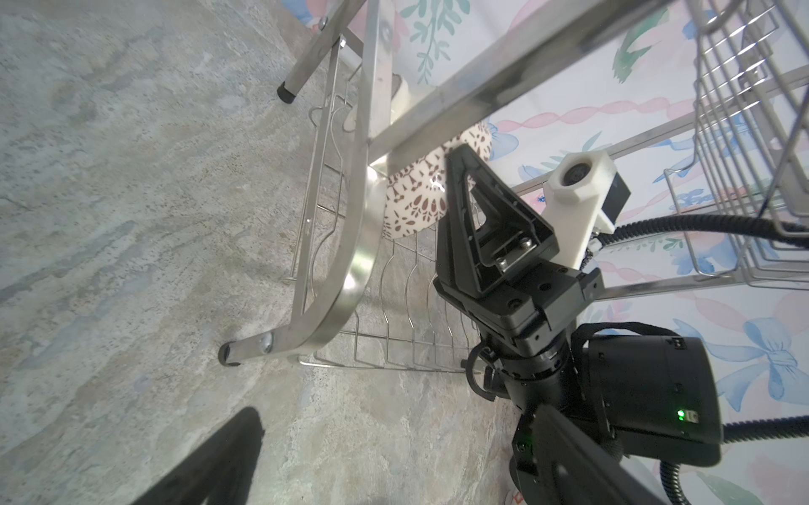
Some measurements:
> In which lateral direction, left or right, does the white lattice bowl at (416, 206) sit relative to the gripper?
right
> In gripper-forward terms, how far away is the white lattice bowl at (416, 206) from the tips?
around 100 mm
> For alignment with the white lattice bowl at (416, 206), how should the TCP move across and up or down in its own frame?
right by 10 mm, up by 37 mm
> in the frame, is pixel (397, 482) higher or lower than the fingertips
lower
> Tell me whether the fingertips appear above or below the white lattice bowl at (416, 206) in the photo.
below
